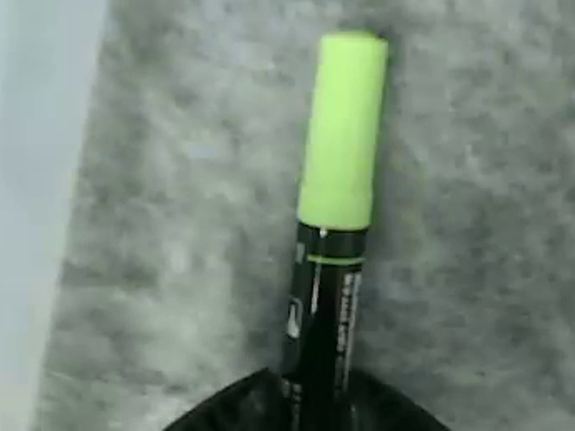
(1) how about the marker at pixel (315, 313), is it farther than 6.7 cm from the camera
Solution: Yes
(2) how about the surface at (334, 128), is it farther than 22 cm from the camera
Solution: No
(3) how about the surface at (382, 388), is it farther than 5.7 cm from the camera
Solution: Yes
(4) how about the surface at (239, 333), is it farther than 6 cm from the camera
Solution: Yes
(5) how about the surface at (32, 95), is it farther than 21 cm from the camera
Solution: No
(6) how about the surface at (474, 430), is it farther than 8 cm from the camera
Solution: Yes
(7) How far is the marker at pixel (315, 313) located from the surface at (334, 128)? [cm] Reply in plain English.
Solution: Going straight from the marker at pixel (315, 313) to the surface at (334, 128) covers 2.8 cm.
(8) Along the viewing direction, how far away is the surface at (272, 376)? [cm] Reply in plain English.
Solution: Judging by eye, the surface at (272, 376) is 11.8 cm from the camera.
